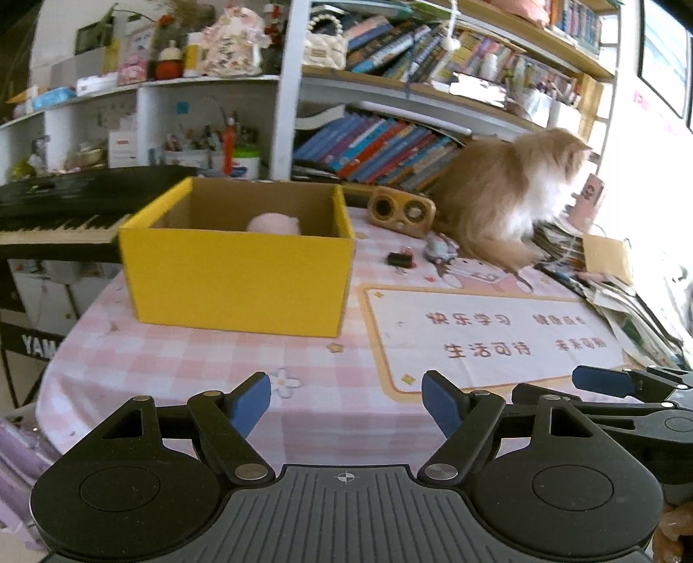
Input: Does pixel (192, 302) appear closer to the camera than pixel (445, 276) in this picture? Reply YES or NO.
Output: YES
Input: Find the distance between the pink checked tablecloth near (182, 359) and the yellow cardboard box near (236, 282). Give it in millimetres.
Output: 98mm
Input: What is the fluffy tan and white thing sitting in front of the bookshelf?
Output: It is a long-haired cat.
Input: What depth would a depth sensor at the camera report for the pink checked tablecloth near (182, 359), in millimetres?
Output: 292mm
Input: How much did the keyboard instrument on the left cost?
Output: Can't tell from the photo.
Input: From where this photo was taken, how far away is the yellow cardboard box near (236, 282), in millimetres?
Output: 300mm
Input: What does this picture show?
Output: A gripper faces a desk with a pink checked covering, a yellow open box and a fluffy cat, with crowded shelves of books behind.
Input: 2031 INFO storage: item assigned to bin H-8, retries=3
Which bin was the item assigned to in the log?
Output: Bin H-8
